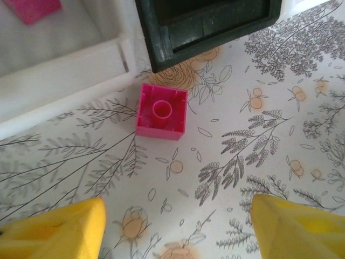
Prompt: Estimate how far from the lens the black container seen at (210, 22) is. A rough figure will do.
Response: about 6 inches

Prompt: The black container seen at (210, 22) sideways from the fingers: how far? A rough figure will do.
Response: 1 inch to the right

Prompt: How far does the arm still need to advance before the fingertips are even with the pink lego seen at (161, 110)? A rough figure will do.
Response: about 3 inches

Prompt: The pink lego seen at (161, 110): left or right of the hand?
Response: left

